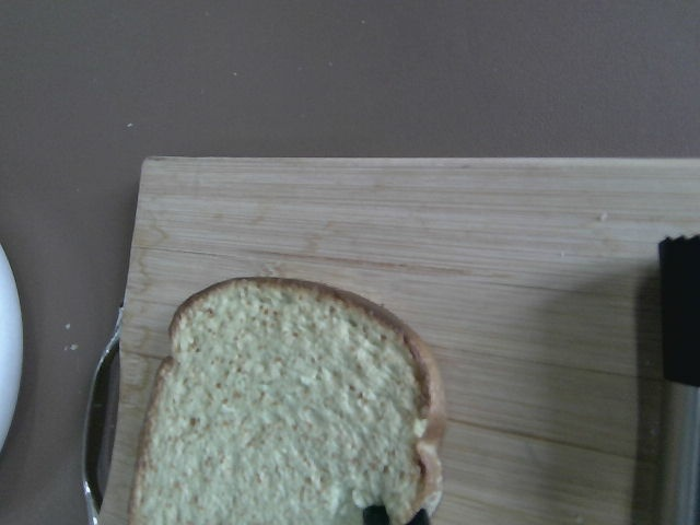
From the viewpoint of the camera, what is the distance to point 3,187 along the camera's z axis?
0.29 meters

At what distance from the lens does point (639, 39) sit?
167 mm

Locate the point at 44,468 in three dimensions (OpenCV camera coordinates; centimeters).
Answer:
(-15.4, 10.5, 25.3)

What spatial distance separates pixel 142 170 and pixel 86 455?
0.445 feet

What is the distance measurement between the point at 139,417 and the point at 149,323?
0.04 meters

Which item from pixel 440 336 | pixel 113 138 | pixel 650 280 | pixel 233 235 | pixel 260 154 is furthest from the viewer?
pixel 113 138

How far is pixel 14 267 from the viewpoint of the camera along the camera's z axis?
0.916ft

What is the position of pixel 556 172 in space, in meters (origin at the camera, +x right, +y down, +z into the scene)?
(0.064, -0.028, 0.157)

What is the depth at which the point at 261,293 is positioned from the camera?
0.526 feet

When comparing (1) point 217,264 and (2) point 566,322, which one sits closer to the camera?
(2) point 566,322

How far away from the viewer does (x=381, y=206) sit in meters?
0.18

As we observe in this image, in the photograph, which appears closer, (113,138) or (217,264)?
(217,264)

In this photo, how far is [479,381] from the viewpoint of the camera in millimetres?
157

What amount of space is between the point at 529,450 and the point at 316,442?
0.206 feet

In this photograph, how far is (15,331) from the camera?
0.25 m

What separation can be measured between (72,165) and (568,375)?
0.26 m

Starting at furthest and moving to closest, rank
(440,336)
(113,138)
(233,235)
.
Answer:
(113,138), (233,235), (440,336)

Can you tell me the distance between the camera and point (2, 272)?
0.25m

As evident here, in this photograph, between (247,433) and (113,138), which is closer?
(247,433)

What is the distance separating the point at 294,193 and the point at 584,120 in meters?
0.10

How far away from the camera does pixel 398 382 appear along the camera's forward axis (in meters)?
0.14

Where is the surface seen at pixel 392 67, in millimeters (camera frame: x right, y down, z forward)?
(16, -77, 202)

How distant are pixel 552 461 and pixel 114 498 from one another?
178 millimetres
